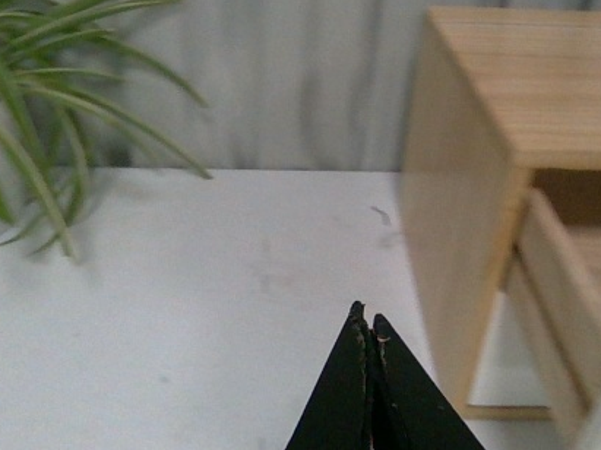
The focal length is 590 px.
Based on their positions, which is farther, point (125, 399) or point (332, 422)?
point (125, 399)

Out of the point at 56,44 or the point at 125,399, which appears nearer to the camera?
the point at 125,399

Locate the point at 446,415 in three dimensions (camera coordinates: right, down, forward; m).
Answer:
(0.019, 0.024, 0.075)

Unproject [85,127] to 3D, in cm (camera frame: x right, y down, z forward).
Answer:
(-23.3, -10.6, 62.9)

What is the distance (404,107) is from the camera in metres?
0.598

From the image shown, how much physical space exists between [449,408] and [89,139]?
62.7 cm

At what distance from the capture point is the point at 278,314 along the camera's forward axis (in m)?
0.483

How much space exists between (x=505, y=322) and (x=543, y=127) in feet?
0.378

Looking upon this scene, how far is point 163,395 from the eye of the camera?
1.365 ft

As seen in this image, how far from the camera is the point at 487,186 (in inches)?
12.54

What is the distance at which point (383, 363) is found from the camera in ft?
0.276

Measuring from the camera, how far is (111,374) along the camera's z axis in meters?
0.429

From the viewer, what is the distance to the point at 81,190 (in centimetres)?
56.3

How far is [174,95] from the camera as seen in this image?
603 mm

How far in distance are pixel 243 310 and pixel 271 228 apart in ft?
0.370

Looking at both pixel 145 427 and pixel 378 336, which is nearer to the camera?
pixel 378 336

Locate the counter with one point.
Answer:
(132, 329)

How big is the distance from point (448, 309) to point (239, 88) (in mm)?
328
